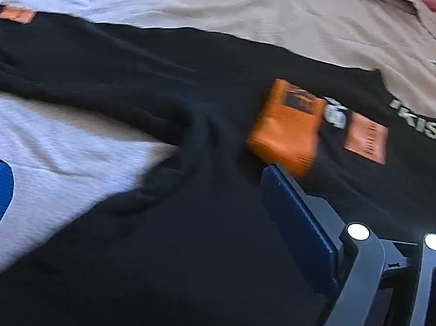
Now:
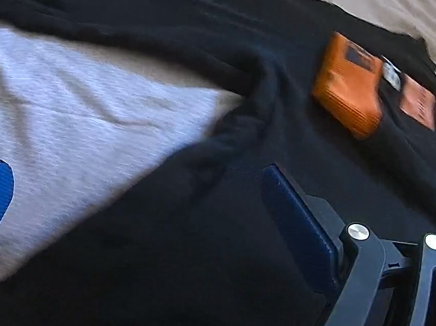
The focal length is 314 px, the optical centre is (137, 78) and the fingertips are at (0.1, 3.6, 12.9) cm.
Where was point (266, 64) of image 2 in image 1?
[197, 117]
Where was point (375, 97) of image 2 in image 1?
[312, 139]
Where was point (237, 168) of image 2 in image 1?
[158, 214]
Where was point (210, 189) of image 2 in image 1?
[132, 231]
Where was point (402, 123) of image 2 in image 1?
[343, 161]
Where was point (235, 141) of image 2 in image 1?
[156, 191]
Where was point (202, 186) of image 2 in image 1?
[125, 229]
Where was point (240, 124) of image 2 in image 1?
[162, 175]
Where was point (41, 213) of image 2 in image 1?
out of view
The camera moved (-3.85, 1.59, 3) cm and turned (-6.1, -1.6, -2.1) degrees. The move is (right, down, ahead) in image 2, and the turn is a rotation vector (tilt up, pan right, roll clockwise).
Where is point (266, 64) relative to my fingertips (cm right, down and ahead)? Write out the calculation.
Match in image 1: (197, 117)
Lens distortion: too large to triangulate
Depth ≈ 20.2 cm
Right of the camera ≈ 8.9 cm
Down from the camera ≈ -1.0 cm
Offset = (right, down, depth) - fingertips = (8.9, -1.0, 20.2) - (0.1, 3.6, 12.9) = (8.8, -4.6, 7.3) cm
Would the fingertips close on that exact spot? no
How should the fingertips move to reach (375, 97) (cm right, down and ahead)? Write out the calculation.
Match in image 1: (312, 139)
Lens distortion: too large to triangulate
Depth ≈ 19.0 cm
Right of the camera ≈ 18.3 cm
Down from the camera ≈ 1.4 cm
Offset = (right, down, depth) - fingertips = (18.3, 1.4, 19.0) - (0.1, 3.6, 12.9) = (18.2, -2.2, 6.1) cm
Would the fingertips close on that exact spot? no
